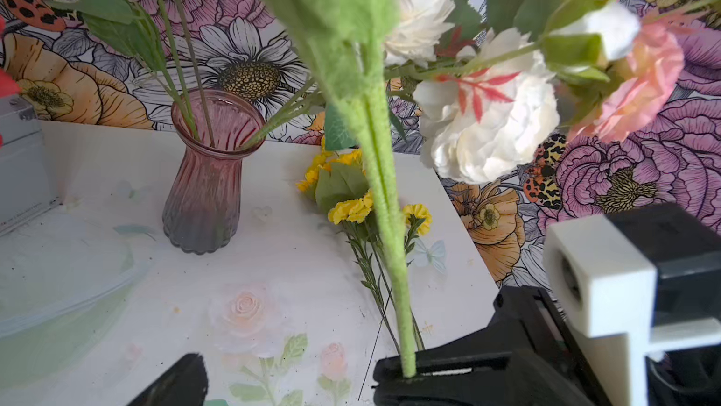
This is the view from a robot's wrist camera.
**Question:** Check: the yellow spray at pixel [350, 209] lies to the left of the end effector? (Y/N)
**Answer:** Y

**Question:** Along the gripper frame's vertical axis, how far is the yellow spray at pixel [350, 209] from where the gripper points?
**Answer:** down by 0.179 meters

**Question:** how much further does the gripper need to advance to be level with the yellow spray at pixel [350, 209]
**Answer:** 0.411 meters

